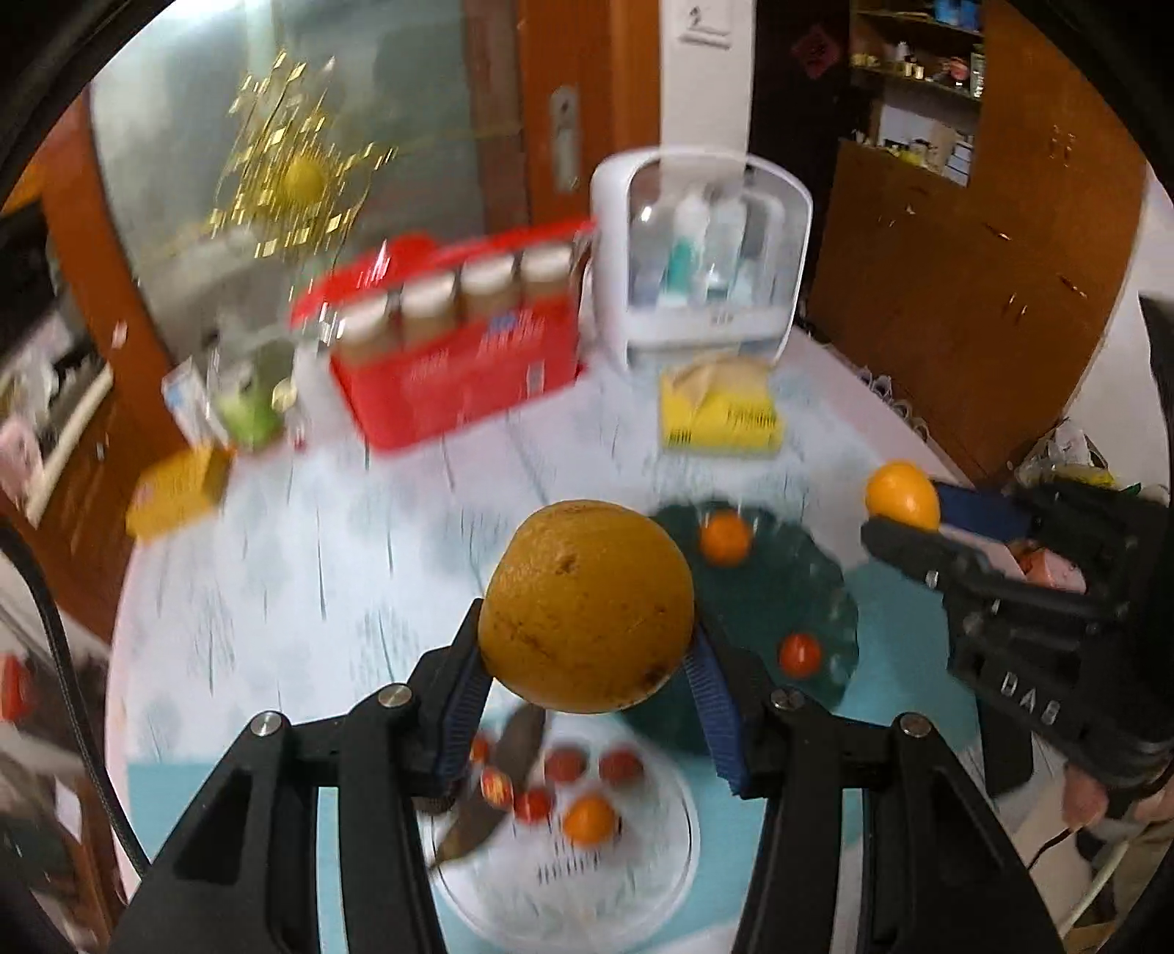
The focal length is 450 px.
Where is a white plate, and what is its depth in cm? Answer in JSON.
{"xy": [650, 875], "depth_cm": 23.5}
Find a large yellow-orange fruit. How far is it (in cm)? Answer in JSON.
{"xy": [585, 624], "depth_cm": 8.9}
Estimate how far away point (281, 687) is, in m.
0.322
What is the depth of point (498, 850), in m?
0.250
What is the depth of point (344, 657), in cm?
34.7
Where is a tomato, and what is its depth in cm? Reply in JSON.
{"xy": [800, 654], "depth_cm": 31.0}
